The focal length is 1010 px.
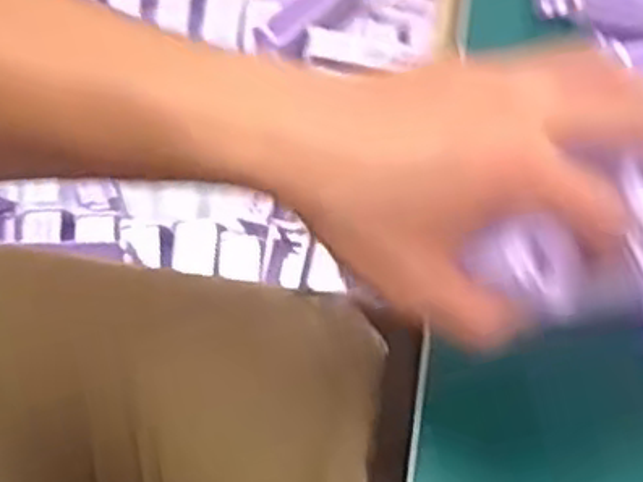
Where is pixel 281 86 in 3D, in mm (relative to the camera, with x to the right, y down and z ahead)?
(-15, -58, 376)

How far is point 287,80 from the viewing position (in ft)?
1.239

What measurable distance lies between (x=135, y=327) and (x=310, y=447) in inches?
4.84

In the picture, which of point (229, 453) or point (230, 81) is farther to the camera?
point (229, 453)

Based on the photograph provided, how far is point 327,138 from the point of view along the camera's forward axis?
365mm

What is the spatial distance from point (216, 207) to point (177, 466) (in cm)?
18.9

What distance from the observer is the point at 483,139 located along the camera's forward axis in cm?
36.0

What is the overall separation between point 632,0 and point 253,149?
27.2 centimetres

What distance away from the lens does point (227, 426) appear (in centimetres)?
61.0

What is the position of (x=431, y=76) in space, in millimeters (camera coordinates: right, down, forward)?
(42, -62, 379)

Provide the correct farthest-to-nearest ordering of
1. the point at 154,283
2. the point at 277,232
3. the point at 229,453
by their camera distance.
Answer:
the point at 277,232 → the point at 229,453 → the point at 154,283

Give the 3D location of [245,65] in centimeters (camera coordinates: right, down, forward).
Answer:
(-2.9, -6.7, 38.6)

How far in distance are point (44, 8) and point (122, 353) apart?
0.251m

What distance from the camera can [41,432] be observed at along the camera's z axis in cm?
65.4

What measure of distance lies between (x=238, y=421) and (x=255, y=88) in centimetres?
28.2

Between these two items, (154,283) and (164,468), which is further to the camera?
(164,468)

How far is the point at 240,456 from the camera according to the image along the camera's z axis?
0.619 meters

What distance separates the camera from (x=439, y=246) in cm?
36.0

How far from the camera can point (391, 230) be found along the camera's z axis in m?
0.361

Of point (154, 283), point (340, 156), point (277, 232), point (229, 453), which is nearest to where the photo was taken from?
point (340, 156)

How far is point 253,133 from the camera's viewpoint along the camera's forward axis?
36.9 centimetres

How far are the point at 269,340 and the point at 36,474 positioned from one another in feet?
0.705
